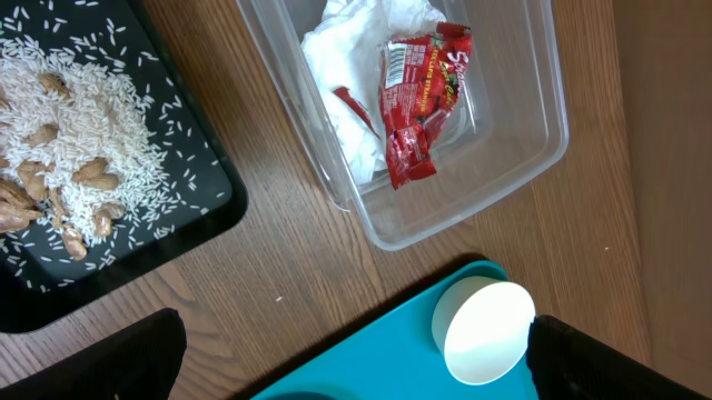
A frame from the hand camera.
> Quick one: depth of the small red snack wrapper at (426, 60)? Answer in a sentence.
The depth of the small red snack wrapper at (426, 60) is 10.5 in.
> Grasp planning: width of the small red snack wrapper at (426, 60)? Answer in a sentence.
From the image, the width of the small red snack wrapper at (426, 60) is estimated at 2.4 in.
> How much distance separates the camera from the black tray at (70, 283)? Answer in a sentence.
The camera is separated from the black tray at (70, 283) by 10.8 in.
